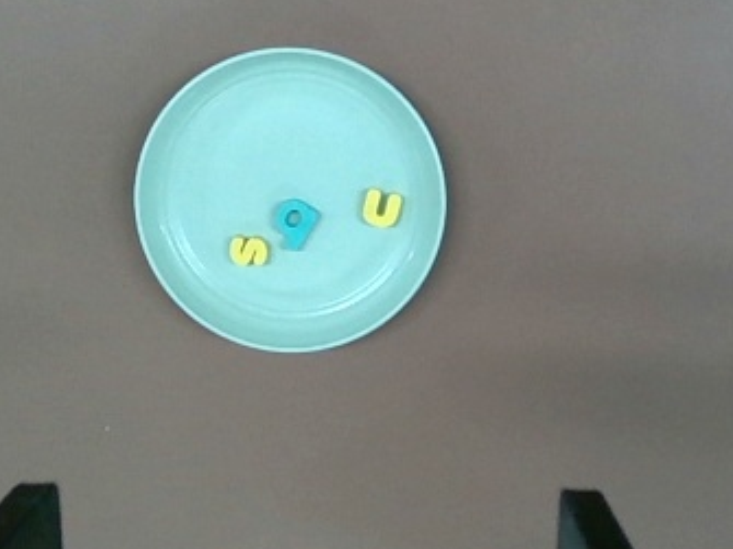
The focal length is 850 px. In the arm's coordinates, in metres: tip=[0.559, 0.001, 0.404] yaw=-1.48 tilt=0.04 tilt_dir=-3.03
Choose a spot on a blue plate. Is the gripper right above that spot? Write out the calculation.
Blue plate: pixel (276, 125)
Where the gripper would land: (349, 196)
Error right in the image: about -0.047 m
Error up in the image: about 0.047 m
Image right, in the arm's axes = (cos(yaw), sin(yaw)) = (cos(-1.48), sin(-1.48)) = (0.091, -0.996)
Image up, in the arm's axes = (-sin(yaw), cos(yaw)) = (0.996, 0.091)
Move = error right * image right + error up * image up = -0.047 * (0.091, -0.996) + 0.047 * (0.996, 0.091) = (0.043, 0.051) m
Target = tip + move = (0.559, 0.001) + (0.043, 0.051) = (0.602, 0.052) m
Length of the move = sqrt(0.043^2 + 0.051^2) = 0.067 m
Lined up (within 0.02 m)? 0.067 >= 0.02, so no
